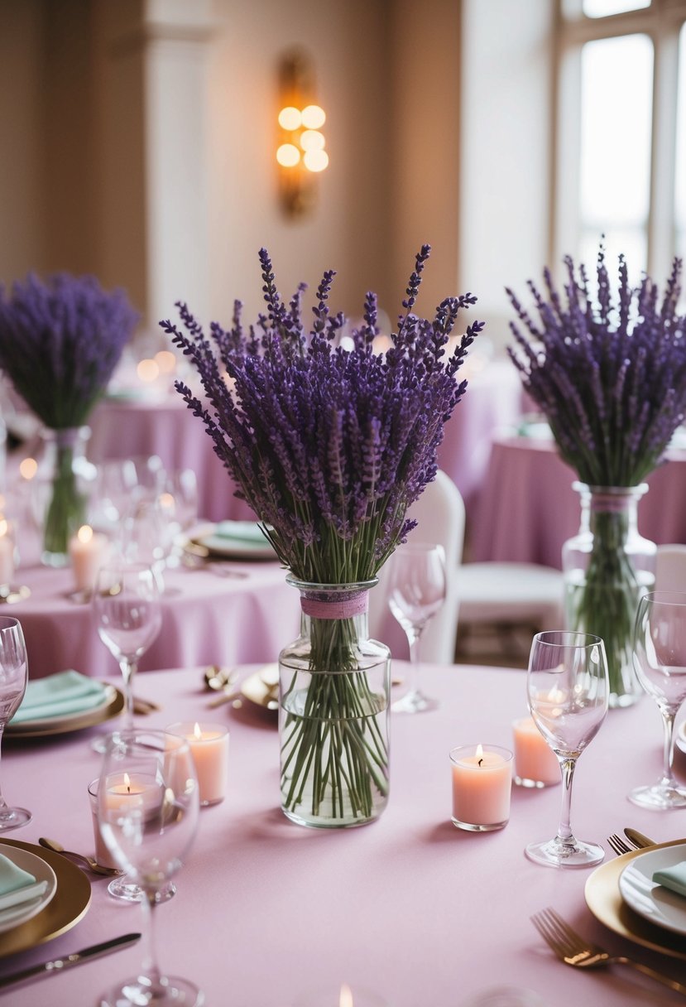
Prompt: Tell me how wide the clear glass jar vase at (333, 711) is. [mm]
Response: Approx. 96 mm.

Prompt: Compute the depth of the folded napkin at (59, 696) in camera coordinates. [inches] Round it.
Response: Approx. 73 in.

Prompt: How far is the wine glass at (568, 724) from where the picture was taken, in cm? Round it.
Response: Approx. 152 cm.

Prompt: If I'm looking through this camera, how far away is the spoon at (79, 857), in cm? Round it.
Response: Approx. 151 cm.

